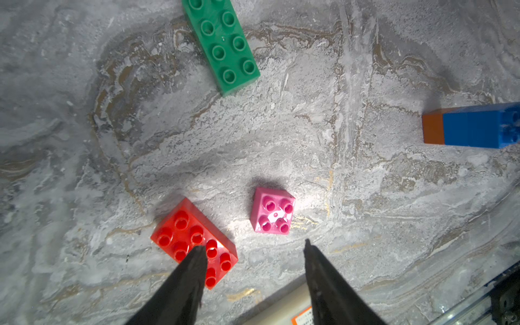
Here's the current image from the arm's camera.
Q: Viewing this photo on a small screen that starts at the top and scrolls down, which of the green brick at column 212, row 16 or the pink lego brick at column 273, row 205 comes into view first?
1) the green brick
2) the pink lego brick
A: 1) the green brick
Q: With y pointing up, when moving the mouse from the green brick at column 212, row 16 to the pink lego brick at column 273, row 205, is the vertical offset positive or negative?
1) positive
2) negative
A: 2) negative
